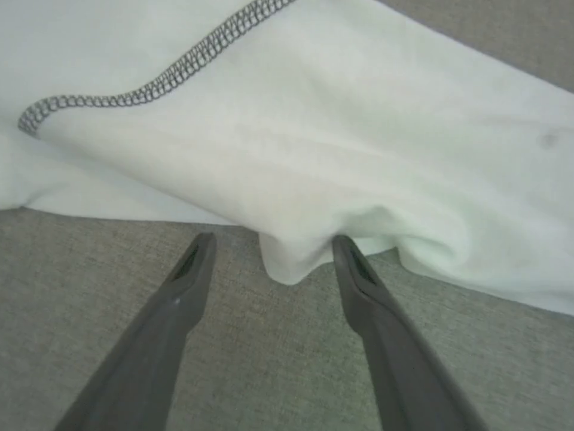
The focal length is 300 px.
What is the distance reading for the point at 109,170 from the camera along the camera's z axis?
10.6 centimetres

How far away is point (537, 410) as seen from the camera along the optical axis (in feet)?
0.367

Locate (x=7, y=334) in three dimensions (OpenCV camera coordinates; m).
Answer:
(-0.102, 0.044, 0.097)

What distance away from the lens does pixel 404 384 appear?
63mm

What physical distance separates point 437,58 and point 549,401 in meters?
0.138

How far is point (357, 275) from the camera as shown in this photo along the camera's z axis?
0.287 feet

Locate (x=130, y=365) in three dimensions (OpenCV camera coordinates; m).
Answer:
(-0.033, 0.031, 0.059)

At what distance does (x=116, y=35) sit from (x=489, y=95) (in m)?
0.147

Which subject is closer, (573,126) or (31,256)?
(31,256)

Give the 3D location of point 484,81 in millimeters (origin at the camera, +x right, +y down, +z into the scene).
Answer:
(78, -53, 121)

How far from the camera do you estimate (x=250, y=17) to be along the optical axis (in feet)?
0.361

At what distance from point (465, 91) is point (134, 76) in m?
0.128

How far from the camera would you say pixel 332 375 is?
0.353ft

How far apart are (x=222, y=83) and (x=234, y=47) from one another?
0.57 inches

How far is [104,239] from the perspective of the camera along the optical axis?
0.347 ft

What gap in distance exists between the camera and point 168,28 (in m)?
0.107

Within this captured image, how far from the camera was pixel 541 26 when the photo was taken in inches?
5.20

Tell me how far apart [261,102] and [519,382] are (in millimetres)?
144

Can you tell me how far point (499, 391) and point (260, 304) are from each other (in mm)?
95
